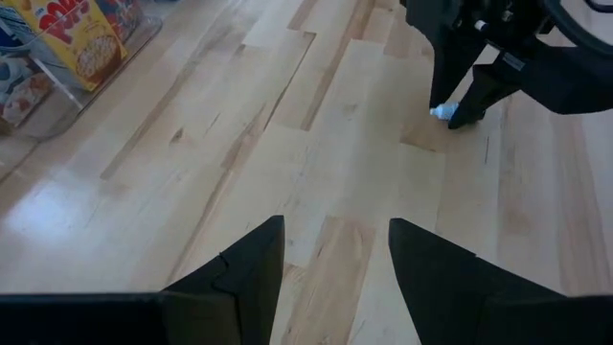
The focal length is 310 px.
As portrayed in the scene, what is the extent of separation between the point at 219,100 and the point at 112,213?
15.4 cm

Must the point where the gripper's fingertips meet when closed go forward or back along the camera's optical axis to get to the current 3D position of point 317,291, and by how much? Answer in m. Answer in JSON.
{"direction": "forward", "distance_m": 0.119}

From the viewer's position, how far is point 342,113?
0.319m

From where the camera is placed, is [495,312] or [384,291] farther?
[384,291]

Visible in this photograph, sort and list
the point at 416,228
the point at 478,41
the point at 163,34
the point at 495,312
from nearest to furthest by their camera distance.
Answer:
the point at 495,312 → the point at 416,228 → the point at 478,41 → the point at 163,34

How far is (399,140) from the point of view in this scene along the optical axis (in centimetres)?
29.6

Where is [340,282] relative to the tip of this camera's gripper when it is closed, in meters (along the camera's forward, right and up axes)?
(0.122, 0.013, -0.061)

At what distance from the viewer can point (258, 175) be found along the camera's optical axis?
11.22 inches

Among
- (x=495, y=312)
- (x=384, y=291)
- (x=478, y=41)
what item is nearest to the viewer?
(x=495, y=312)

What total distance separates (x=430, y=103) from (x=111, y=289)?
325mm

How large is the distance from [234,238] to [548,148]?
29.2 centimetres

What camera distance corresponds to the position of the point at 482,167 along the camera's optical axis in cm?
27.5

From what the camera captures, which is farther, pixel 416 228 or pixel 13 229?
pixel 13 229

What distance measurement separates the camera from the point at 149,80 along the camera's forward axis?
1.200 ft

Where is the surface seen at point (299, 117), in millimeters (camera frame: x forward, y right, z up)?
(320, -10, 60)

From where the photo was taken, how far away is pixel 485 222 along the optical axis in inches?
9.75

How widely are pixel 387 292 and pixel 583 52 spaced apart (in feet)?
0.649

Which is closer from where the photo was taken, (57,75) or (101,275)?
(101,275)

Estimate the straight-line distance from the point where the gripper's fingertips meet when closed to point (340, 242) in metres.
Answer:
0.142

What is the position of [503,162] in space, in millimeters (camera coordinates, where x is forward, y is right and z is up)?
(276, 174, 12)

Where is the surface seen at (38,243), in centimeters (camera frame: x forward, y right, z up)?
(26.2, -23.1, -5.8)

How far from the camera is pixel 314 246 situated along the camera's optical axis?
0.810ft

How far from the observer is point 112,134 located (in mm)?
323

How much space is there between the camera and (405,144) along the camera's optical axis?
0.293 m

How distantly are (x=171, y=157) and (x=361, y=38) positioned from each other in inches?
10.33

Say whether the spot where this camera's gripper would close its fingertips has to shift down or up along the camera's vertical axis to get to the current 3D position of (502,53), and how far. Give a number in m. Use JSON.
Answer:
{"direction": "up", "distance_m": 0.109}

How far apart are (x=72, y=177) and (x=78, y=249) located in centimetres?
8.0
